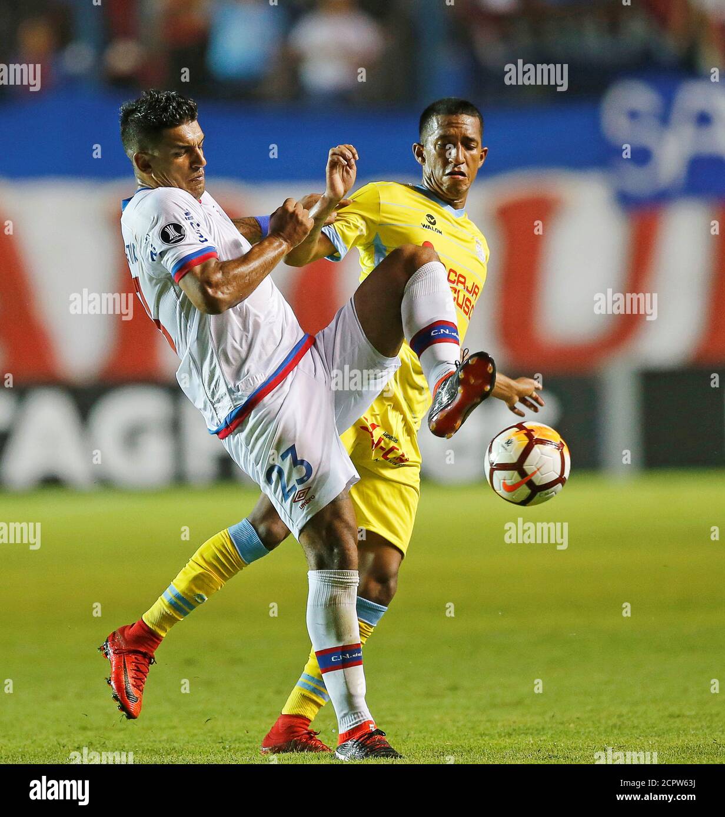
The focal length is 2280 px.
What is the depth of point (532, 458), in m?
7.523
